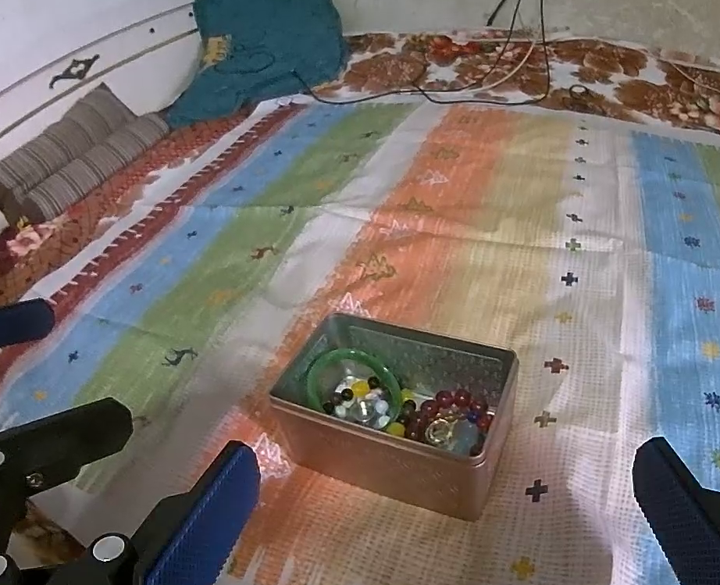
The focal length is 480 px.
**Give me the depth of pixel (x=95, y=473).**
It's 325 millimetres away.

**Give me the depth of pixel (x=128, y=389).**
It's 402 millimetres away.

**Give me the depth of pixel (x=206, y=231).**
It's 603 millimetres away.

**Give me the depth of pixel (x=526, y=170).**
It's 606 millimetres away.

**Give me the depth of pixel (x=561, y=214).**
It's 517 millimetres away.

